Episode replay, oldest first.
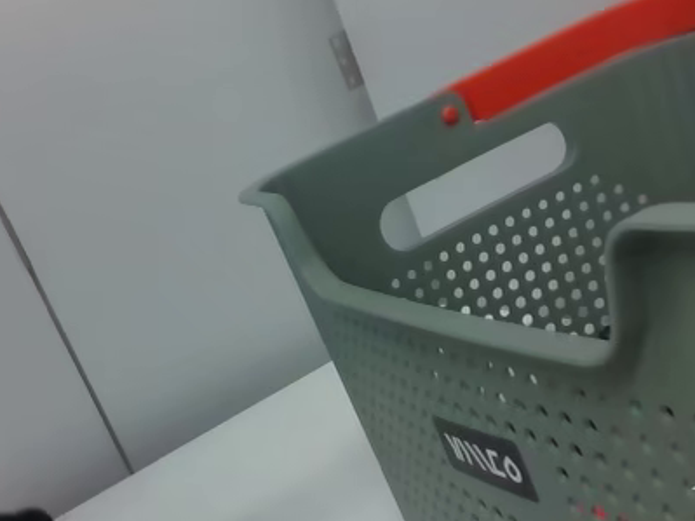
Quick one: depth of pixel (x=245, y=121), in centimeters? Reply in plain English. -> 81.1 cm from the camera.
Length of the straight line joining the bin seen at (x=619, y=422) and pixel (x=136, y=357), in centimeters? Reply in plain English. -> Best guess: 59.0 cm.
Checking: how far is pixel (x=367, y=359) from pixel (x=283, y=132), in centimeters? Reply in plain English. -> Straight line: 43.8 cm.
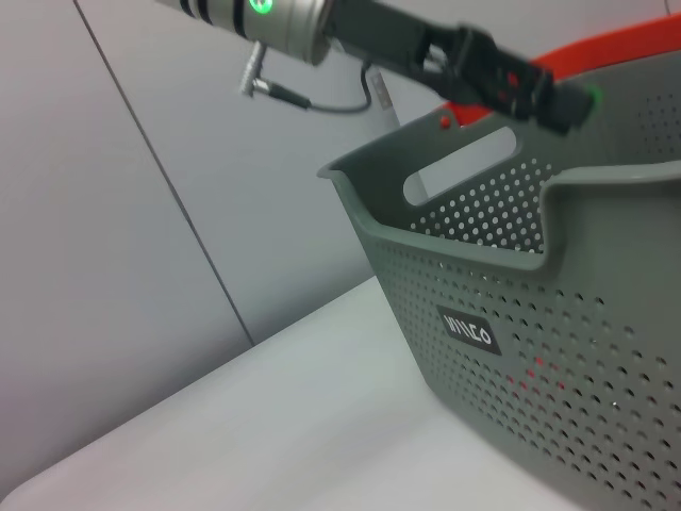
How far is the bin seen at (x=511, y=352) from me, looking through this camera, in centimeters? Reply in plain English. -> Estimated at 31.7 cm.
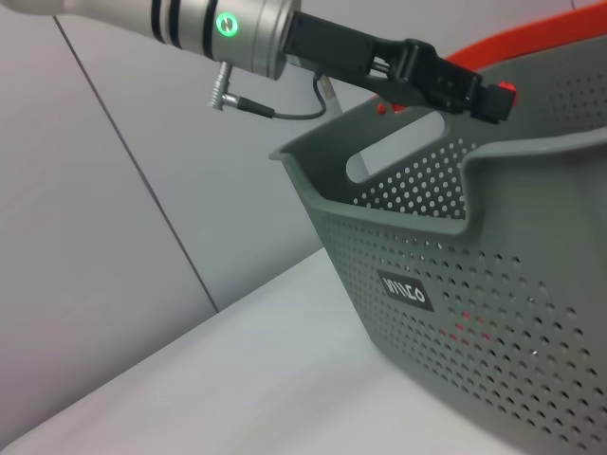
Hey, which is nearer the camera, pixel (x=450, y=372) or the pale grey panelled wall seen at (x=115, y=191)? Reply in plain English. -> Should be pixel (x=450, y=372).
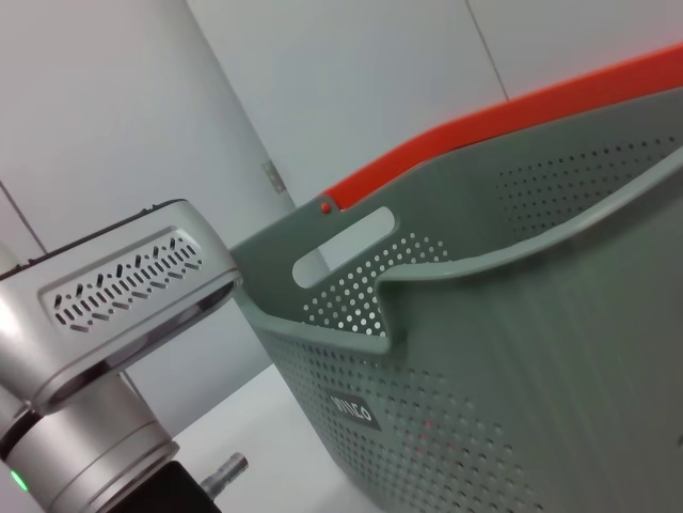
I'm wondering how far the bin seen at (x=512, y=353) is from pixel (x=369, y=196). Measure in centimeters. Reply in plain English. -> roughly 34.9 cm
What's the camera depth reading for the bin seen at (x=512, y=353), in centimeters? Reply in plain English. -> The bin seen at (x=512, y=353) sits about 22.6 cm away.
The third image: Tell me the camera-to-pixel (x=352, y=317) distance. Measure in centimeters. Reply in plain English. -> Roughly 59.2 cm.
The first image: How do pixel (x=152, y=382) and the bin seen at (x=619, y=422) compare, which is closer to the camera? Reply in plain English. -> The bin seen at (x=619, y=422) is nearer.
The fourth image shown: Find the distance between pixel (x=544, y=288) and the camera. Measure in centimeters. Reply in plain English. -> It's 20.9 cm away.
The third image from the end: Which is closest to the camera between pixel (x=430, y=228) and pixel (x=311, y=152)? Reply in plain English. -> Pixel (x=430, y=228) is the nearer one.
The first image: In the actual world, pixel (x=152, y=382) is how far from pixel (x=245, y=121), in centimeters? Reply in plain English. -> It comes to 21.6 cm.
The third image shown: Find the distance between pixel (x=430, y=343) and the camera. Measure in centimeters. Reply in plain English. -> Its depth is about 36.0 cm.
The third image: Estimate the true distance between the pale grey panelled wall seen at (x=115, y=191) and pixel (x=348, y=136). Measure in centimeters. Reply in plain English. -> They're about 37.7 cm apart.
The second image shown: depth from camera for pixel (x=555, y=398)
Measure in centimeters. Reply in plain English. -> Maybe 30.1 cm.
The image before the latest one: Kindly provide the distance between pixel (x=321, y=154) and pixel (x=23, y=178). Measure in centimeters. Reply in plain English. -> It comes to 41.4 cm.
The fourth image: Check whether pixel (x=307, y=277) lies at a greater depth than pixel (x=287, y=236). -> yes
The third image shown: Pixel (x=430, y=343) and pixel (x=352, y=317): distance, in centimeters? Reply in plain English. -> About 23.4 cm apart.
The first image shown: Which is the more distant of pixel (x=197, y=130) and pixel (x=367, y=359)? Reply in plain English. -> Probably pixel (x=197, y=130).
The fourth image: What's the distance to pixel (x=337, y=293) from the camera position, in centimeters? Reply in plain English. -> It's roughly 55.9 cm from the lens.
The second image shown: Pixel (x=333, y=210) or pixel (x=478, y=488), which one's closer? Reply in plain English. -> Pretty sure it's pixel (x=478, y=488).
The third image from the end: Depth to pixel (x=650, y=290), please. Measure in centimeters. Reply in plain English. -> Estimated at 21.3 cm.
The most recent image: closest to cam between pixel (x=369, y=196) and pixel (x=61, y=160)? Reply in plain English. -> Looks like pixel (x=369, y=196).
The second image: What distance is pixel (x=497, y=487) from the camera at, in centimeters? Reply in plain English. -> Looks like 38.8 cm.
